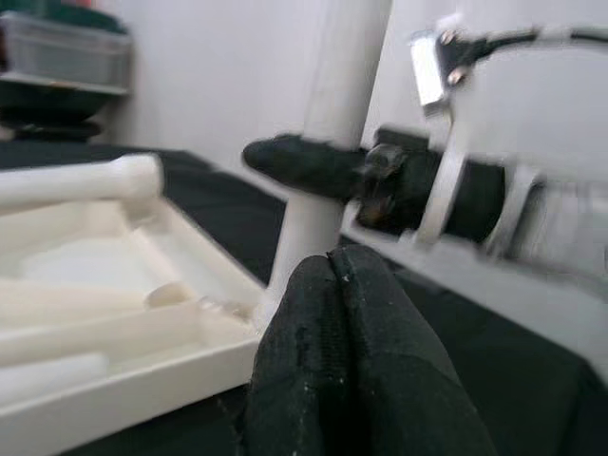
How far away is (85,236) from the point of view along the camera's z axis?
380 millimetres

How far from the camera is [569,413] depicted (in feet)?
0.965

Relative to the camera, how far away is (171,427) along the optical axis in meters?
0.208

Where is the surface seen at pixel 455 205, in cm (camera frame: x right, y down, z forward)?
(7.9, -1.0, 20.5)

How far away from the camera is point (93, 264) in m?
0.337

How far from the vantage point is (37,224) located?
14.21 inches

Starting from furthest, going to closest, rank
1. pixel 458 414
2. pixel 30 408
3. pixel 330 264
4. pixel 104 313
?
pixel 104 313 → pixel 30 408 → pixel 330 264 → pixel 458 414

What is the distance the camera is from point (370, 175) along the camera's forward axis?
0.205 meters

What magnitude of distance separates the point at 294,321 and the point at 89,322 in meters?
0.204

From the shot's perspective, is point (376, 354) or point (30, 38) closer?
point (376, 354)

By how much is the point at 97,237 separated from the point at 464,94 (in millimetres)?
358

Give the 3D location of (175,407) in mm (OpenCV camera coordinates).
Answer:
(-75, 103, 214)

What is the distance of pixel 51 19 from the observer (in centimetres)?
90.9

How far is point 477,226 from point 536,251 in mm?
32

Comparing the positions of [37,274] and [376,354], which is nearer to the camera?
[376,354]

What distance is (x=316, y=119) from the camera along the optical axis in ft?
0.687

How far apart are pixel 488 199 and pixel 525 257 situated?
3.7 cm

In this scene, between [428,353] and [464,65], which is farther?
[464,65]

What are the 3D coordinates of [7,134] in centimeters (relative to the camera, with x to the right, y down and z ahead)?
(-79.7, -23.8, 100.7)

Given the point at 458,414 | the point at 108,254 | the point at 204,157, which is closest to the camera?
the point at 458,414

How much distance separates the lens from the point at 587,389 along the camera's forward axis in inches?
12.92

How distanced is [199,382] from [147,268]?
0.158m

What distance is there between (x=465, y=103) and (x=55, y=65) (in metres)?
1.083
